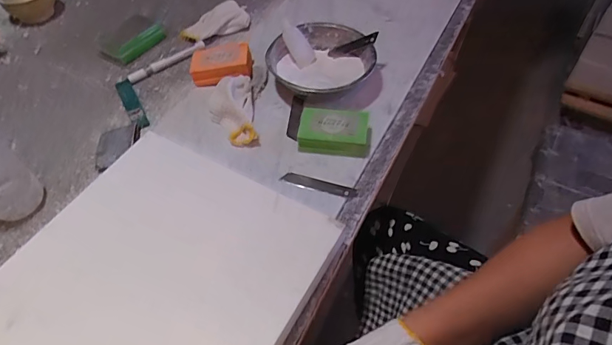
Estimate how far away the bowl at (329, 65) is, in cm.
66.8
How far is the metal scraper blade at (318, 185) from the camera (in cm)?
56.5
